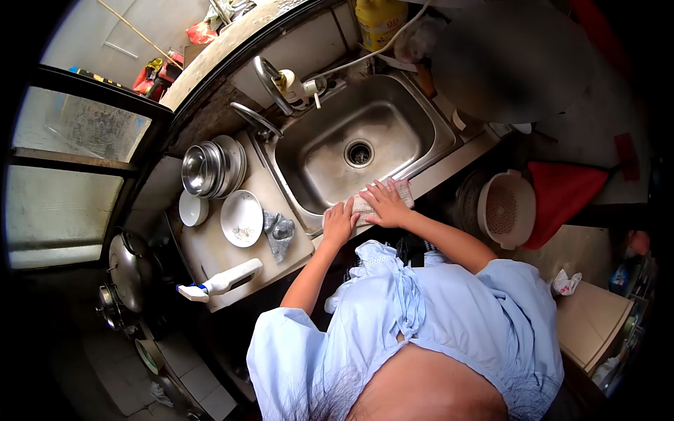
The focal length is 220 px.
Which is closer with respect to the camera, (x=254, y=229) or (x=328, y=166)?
(x=254, y=229)

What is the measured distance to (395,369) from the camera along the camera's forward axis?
6.48 inches

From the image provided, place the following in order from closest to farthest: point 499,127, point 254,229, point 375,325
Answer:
1. point 375,325
2. point 499,127
3. point 254,229

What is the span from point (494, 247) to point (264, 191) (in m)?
0.75

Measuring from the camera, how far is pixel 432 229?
42.0 cm

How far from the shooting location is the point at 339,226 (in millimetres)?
527

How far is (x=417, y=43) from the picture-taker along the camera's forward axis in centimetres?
41.7

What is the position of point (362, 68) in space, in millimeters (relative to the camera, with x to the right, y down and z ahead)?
(74, -395, 515)

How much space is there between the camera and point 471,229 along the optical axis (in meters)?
0.56

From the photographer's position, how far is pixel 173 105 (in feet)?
1.56

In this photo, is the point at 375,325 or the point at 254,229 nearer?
the point at 375,325

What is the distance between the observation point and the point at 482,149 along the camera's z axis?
0.50 metres

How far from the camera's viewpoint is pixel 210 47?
0.47 m

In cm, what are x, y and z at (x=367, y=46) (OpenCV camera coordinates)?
(9.5, -48.5, 50.8)

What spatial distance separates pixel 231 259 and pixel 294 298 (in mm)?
366

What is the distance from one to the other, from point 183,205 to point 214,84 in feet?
1.50

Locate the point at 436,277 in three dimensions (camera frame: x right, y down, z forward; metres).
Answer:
(0.133, 0.092, 0.253)

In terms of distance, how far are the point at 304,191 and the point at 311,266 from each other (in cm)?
39.9

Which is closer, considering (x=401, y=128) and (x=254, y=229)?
(x=254, y=229)

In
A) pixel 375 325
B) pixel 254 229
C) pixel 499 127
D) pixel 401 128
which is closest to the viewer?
pixel 375 325

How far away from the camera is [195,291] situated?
38.5cm

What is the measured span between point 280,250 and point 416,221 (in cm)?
36.5

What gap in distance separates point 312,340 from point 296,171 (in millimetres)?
650
